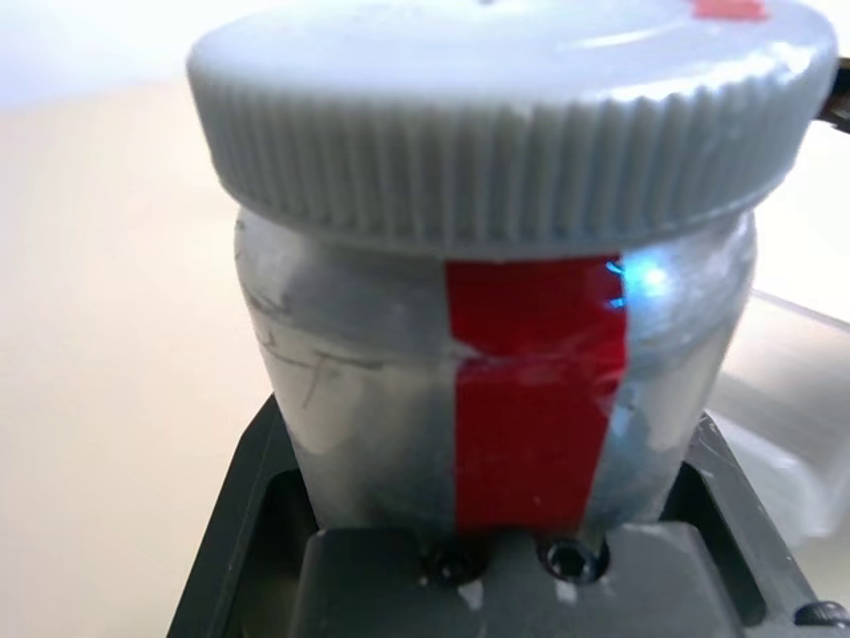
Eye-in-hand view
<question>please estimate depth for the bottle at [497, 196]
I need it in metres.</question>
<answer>Depth: 0.05 m.</answer>
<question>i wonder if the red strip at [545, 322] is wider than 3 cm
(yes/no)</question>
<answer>No</answer>
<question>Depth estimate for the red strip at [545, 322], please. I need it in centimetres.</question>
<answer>The red strip at [545, 322] sits about 5 cm away.</answer>
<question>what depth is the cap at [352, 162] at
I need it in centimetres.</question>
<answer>The camera is 5 cm from the cap at [352, 162].</answer>
